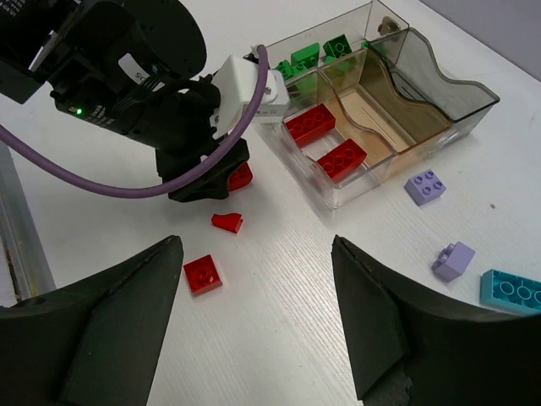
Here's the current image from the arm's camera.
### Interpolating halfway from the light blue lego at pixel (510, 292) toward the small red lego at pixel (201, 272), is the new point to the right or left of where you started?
left

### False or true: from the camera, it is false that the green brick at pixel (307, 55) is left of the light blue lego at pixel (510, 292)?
false

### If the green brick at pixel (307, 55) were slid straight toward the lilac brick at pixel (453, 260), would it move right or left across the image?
right

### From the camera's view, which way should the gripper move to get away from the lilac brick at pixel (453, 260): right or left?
left

